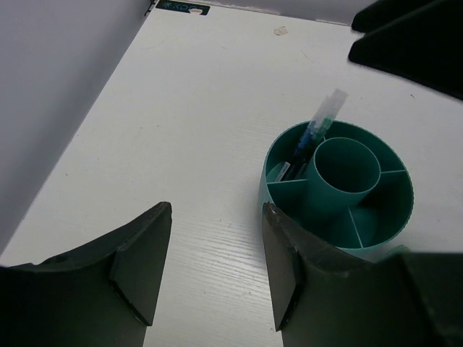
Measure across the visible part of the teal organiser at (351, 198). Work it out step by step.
True size ≈ 15.1 cm
Edges: (269, 149), (409, 216)
Size in the image = sqrt((409 - 269)^2 + (216 - 149)^2) = 155 px
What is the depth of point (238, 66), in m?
0.501
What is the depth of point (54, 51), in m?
0.403
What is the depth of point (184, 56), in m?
0.510
